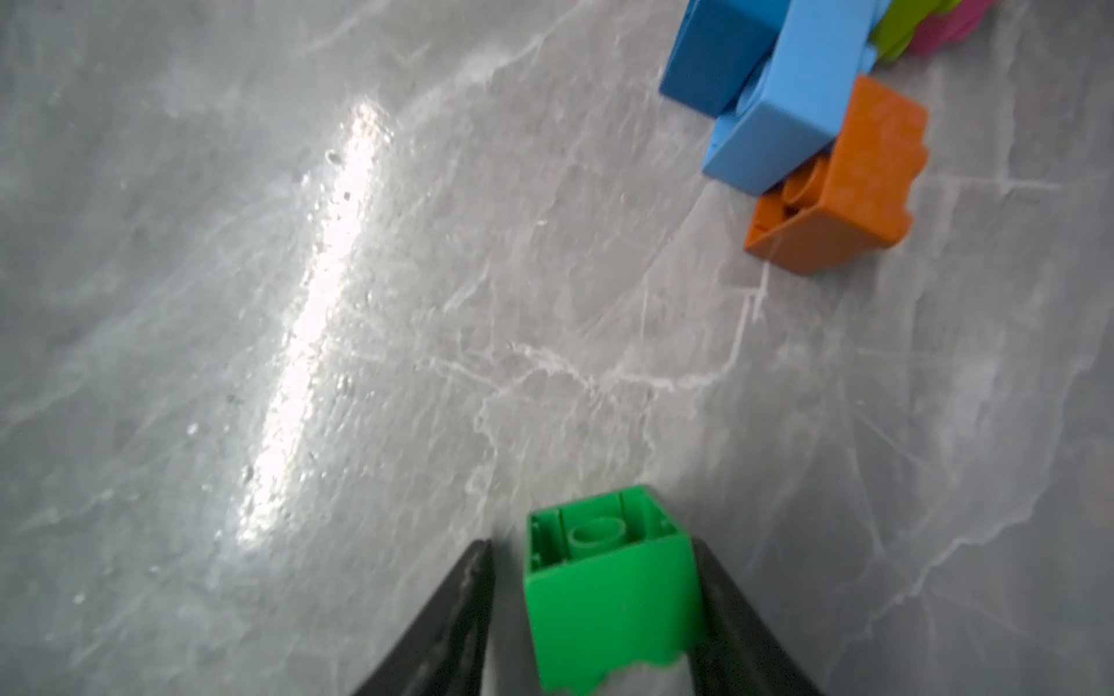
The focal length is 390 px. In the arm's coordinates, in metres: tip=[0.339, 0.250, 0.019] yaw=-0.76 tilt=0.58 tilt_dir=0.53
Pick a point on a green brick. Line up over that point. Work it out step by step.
Green brick: pixel (610, 602)
Where the gripper would land: (577, 560)
Error right in the picture ≈ 0.000 m
Error up in the picture ≈ 0.006 m (as if seen from straight overhead; perspective puts the point's pixel below the landing spot)
Picture right, in the arm's axes = (cos(yaw), sin(yaw)) = (cos(-0.76), sin(-0.76)) = (0.725, -0.689)
Picture up, in the arm's axes = (-sin(yaw), cos(yaw)) = (0.689, 0.725)
Move = error right × picture right + error up × picture up = 0.000 × (0.725, -0.689) + 0.006 × (0.689, 0.725) = (0.004, 0.004) m
Target = tip + move = (0.339, 0.250) + (0.004, 0.004) = (0.343, 0.254) m
Distance to move = √(0.004² + 0.004²) = 0.006 m
Lined up before the move (within 0.02 m)? 0.006 < 0.02, so yes
